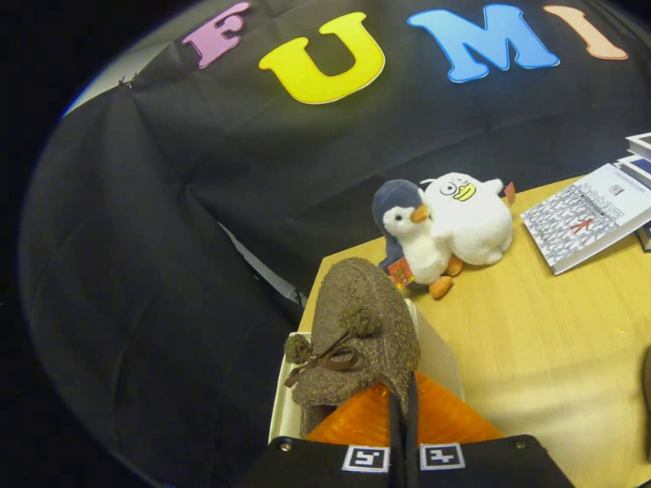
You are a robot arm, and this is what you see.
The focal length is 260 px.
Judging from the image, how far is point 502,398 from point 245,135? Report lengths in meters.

Best guess: 0.931 m.

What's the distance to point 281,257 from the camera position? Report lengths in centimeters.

The depth is 101.8 cm.

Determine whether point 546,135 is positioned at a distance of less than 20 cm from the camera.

No

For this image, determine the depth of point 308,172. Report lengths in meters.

0.773 m, roughly.

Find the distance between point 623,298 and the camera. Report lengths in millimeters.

The camera is 188 mm from point 623,298.

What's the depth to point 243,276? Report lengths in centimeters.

About 93.6 cm.

